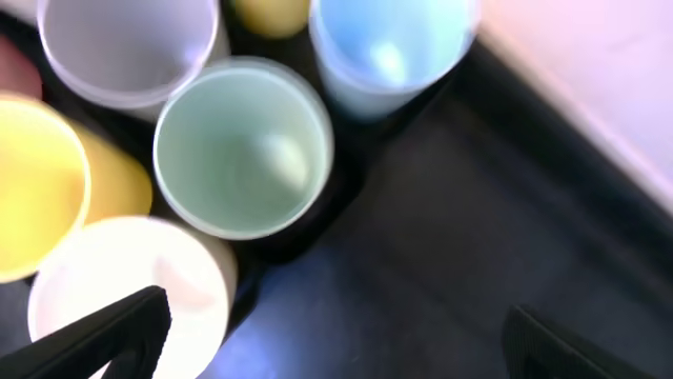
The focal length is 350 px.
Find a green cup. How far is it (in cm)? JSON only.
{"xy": [243, 148], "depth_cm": 23.9}
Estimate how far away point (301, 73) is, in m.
0.250
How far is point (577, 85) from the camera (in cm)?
24.6
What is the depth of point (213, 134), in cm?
19.6
